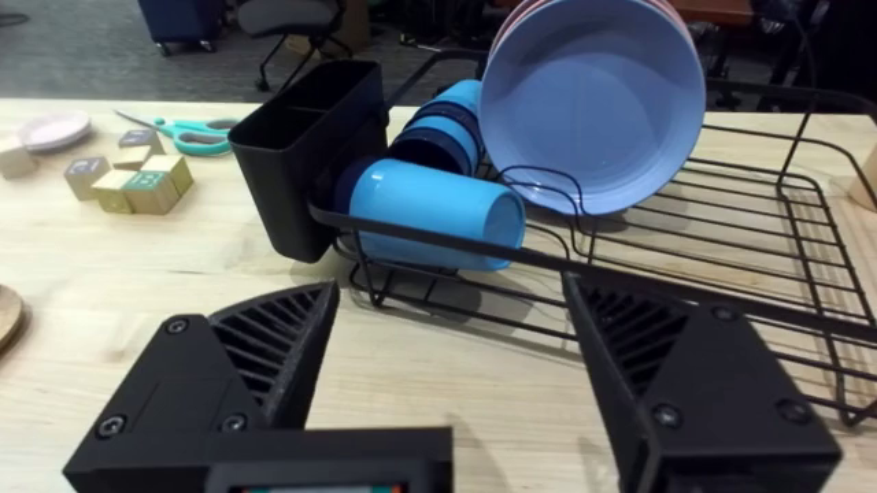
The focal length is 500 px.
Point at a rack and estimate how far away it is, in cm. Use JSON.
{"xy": [683, 225], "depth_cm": 45.3}
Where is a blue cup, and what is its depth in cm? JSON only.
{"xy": [413, 196], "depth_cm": 32.0}
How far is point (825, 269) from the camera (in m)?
0.406
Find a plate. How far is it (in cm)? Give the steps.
Position in the image: (592, 108)
Opposite edges: (480, 107), (705, 107)
Size in pixels = 705 - 480 = 225 px
Actual size ≈ 17.3 cm
Distance from the camera = focal length · actual size / size in pixels = 500 · 17.3 / 225 = 38.4 cm
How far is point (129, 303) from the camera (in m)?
0.385
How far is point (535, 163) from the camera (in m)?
0.439
